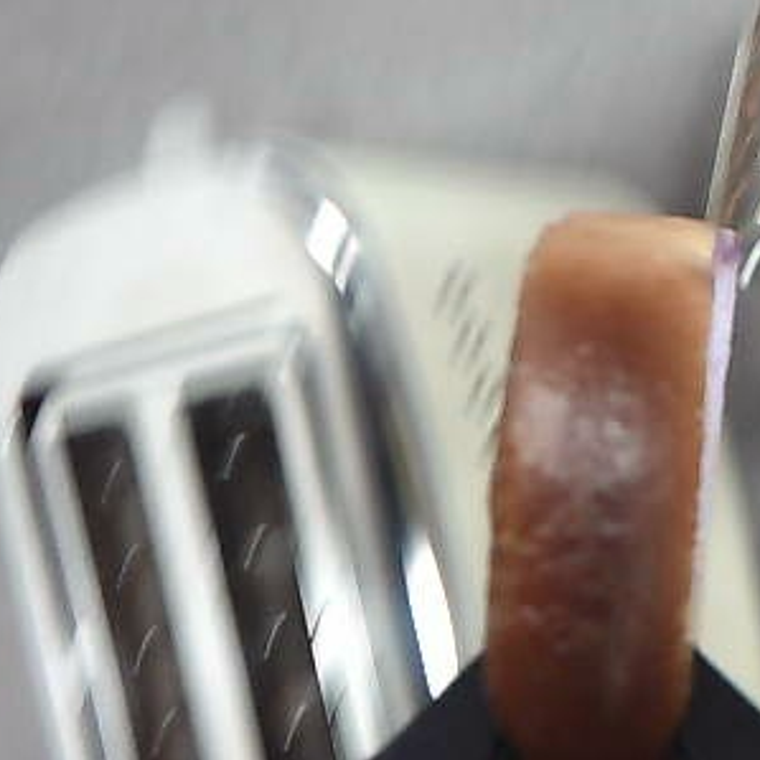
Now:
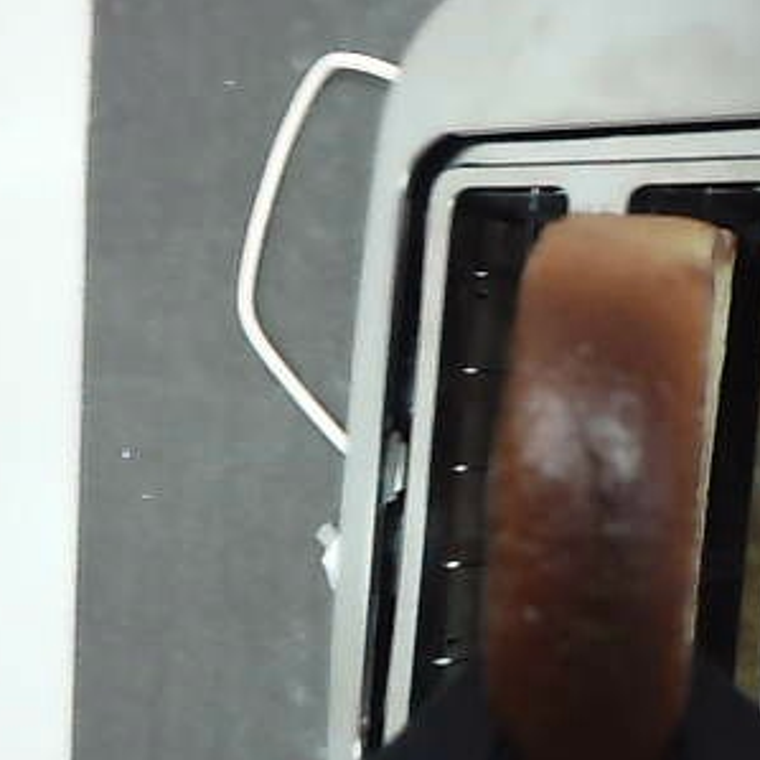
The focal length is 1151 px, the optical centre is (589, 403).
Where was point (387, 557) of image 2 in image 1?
[92, 744]
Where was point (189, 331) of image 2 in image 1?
out of view
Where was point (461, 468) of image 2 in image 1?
[137, 647]
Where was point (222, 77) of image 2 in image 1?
out of view
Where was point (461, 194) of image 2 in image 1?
[63, 418]
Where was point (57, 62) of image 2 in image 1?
out of view
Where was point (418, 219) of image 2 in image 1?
[37, 447]
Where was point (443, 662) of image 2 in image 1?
out of view
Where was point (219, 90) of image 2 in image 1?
out of view
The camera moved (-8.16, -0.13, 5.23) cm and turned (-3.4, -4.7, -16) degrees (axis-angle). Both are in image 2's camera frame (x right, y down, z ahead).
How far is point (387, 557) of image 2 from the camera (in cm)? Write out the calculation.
Same point in image 1: (92, 744)
Lens distortion: small
Corrected for the turn = (92, 744) rotated by (3.4, 4.7, 16) degrees = (143, 532)
Parallax in x = 143 - 387 = -244 px
Pixels from centre = 143 - 589 = -446 px
Depth = (focal length × move right - pixels from centre × move ahead) / parallax = (1151 × (-8.16) - (-446) × 5.23) / (-244) = (-9392.16 - (-2332.58)) / (-244) = -7059.58 / (-244) = 28.9 cm
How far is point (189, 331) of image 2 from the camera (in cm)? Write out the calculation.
Same point in image 1: out of view, so can't triangulate
Depth by eye ≈ 64.6 cm
